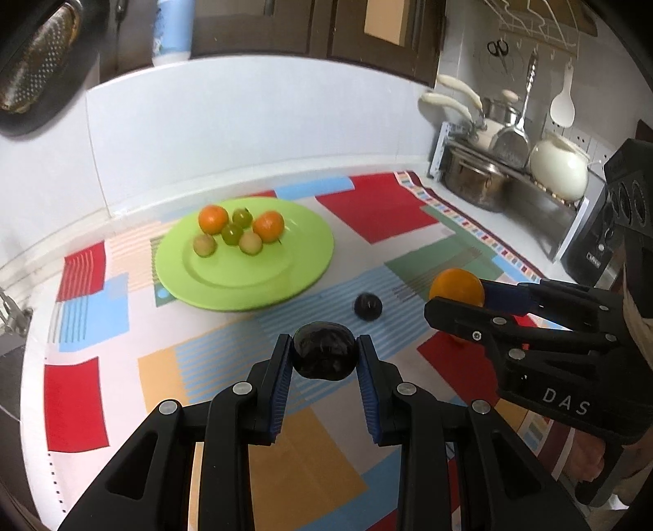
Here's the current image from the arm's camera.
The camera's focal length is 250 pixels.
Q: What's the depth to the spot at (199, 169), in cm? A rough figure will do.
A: 33 cm
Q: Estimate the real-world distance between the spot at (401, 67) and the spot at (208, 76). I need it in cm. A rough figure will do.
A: 45 cm
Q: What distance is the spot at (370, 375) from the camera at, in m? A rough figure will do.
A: 0.08 m
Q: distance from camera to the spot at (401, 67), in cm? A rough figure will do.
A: 45 cm
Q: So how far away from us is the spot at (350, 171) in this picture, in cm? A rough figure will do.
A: 47 cm
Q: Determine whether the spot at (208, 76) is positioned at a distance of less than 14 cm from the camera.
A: No
